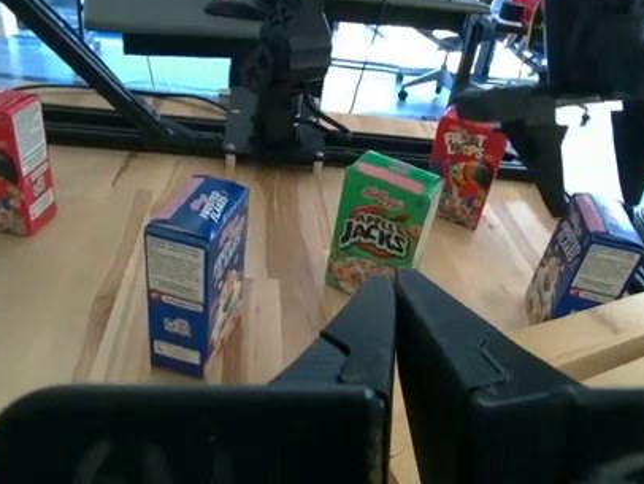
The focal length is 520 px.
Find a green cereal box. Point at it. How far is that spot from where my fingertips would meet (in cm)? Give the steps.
Where the fingertips would meet: at (397, 287), depth: about 10.9 cm
Green cereal box: at (389, 191), depth: about 40.2 cm
Forward = object depth - fingertip depth = 40.2 - 10.9 = 29.3 cm
Right of the fingertips: about 2.2 cm
Down from the fingertips: about -2.5 cm
Distance = sqrt(forward^2 + right^2 + down^2) = sqrt(29.3^2 + 2.2^2 + (-2.5)^2) = 29.5 cm
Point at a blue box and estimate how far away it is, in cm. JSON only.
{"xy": [195, 235], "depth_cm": 30.0}
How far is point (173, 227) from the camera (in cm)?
30.2
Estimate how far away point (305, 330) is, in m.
0.417
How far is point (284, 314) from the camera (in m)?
0.428
